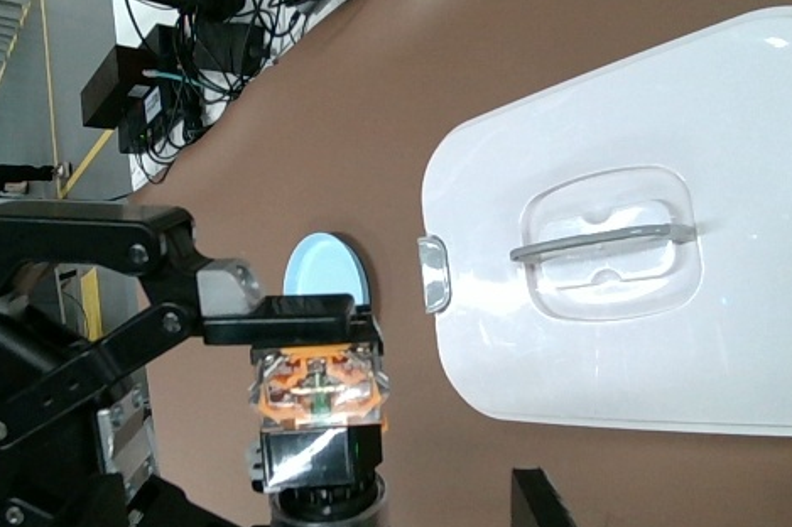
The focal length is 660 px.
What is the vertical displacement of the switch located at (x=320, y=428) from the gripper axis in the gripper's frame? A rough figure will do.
Up 0.01 meters
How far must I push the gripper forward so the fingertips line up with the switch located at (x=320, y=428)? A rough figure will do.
About 0.01 meters
